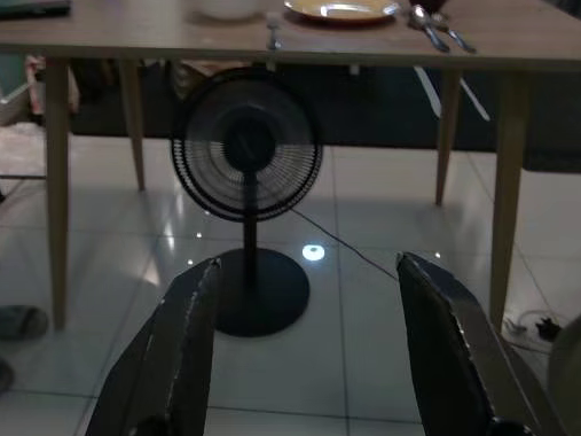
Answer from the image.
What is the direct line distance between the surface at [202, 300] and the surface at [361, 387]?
~39.4 inches
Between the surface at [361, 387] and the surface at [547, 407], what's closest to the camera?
the surface at [547, 407]
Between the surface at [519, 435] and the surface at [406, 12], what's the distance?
~37.0 inches
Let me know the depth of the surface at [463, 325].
~3.2 inches
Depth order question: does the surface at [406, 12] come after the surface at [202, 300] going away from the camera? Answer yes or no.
yes
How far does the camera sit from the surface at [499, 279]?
~41.7 inches
